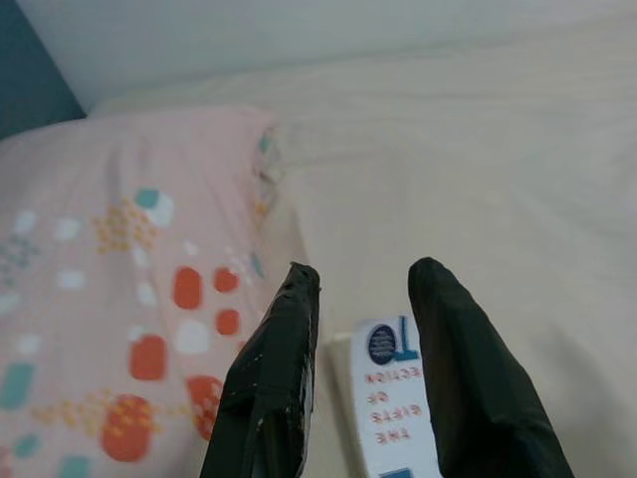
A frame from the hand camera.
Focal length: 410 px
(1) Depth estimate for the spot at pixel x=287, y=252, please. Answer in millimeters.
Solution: 477 mm
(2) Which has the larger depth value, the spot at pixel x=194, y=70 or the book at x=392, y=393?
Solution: The spot at pixel x=194, y=70
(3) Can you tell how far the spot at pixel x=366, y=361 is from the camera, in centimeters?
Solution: 33.3 cm
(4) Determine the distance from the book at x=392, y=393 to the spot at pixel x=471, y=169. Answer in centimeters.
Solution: 33.9 cm
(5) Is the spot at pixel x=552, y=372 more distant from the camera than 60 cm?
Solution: No
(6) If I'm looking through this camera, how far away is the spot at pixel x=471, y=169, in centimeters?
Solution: 54.5 cm
